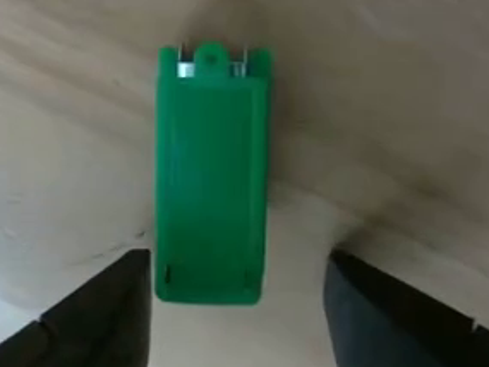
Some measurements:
Prompt: Width across the small green stapler, please. I need it in millimetres. Roughly is fine. Tell me briefly.
Response: Just about 17mm.

Prompt: What's the overall length of the small green stapler? I need it in millimetres. Roughly is fine. Tell me briefly.
Response: Around 41mm long.

